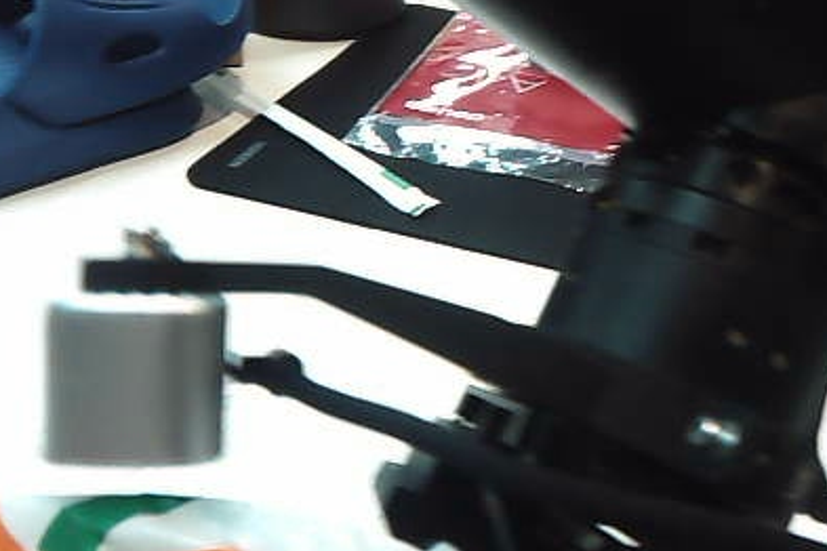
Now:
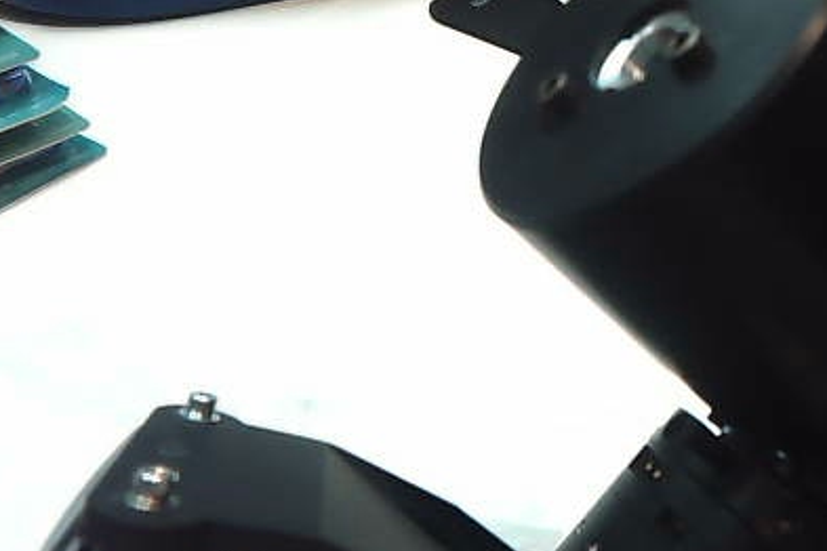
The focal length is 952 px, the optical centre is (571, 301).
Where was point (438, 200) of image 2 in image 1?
hidden
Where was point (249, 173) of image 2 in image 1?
[5, 374]
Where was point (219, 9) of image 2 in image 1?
out of view
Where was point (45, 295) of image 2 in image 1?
out of view
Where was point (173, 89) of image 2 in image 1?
out of view
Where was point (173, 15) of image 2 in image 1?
out of view
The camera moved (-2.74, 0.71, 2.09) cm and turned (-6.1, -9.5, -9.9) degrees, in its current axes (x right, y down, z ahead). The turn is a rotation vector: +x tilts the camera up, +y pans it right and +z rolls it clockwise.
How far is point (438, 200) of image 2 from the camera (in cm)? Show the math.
In image 1: hidden, so can't triangulate
Depth ~ 43.6 cm
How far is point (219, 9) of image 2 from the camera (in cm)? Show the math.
In image 1: out of view, so can't triangulate
Depth ~ 52.9 cm
